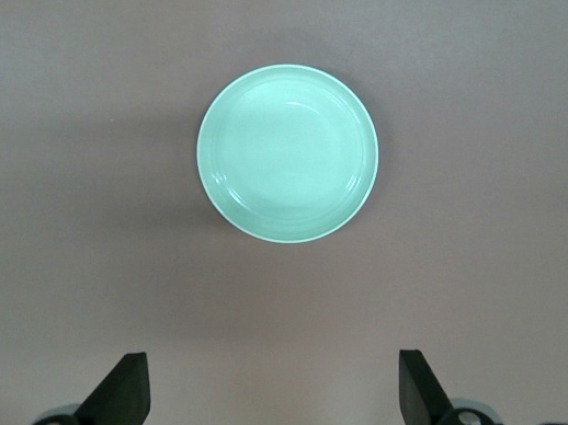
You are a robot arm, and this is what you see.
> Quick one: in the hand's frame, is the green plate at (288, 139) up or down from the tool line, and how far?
Up 9.5 centimetres.
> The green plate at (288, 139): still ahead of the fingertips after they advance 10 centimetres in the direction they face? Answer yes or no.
Yes.
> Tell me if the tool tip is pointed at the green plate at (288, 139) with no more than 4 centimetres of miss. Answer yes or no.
No.
